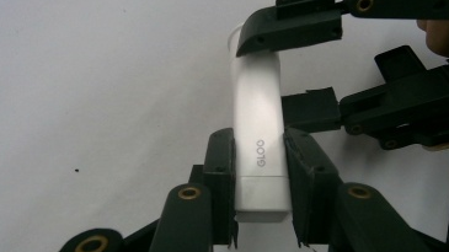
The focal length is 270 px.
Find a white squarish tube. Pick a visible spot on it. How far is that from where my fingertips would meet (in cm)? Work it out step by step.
Where the fingertips would meet: pixel (254, 153), depth ≈ 11.4 cm
White squarish tube: pixel (262, 198), depth ≈ 8.1 cm
Ahead = object depth - fingertip depth = 8.1 - 11.4 = -3.3 cm
Right of the fingertips ≈ 0.0 cm
Down from the fingertips ≈ 1.2 cm
Distance = √(ahead² + right² + down²) = √((-3.3)² + 0.0² + 1.2²) = 3.5 cm
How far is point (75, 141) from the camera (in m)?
0.164
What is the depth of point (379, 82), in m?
0.211
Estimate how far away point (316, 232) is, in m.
0.072
